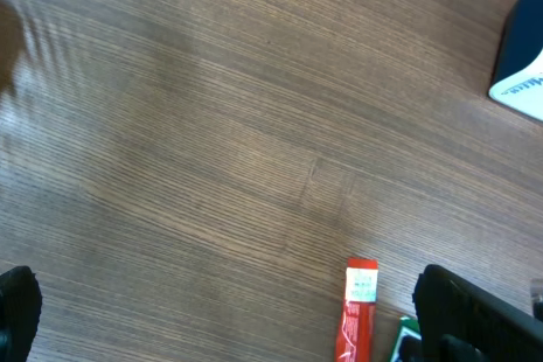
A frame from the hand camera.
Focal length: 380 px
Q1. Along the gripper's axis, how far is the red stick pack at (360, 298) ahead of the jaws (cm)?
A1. 15.0 centimetres.

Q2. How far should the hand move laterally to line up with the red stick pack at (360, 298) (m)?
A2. 0.104 metres to the right.

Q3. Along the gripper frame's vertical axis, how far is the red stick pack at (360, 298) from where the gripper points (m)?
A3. 0.165 metres down.

